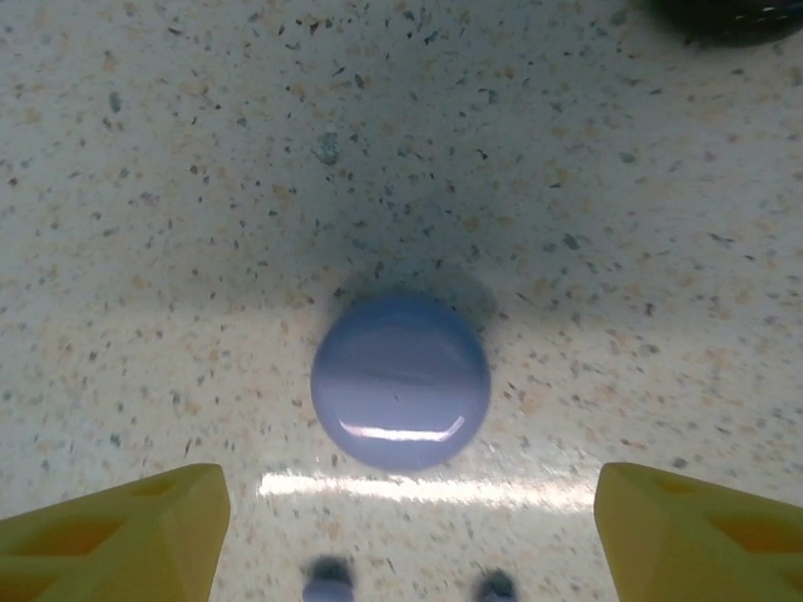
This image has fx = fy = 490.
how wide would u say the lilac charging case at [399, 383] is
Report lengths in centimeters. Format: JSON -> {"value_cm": 5}
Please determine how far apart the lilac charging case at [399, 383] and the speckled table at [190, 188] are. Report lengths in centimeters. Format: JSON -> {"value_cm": 8}
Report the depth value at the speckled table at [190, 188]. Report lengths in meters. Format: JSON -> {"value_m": 0.14}
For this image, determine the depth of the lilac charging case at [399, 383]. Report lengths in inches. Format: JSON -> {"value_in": 5}
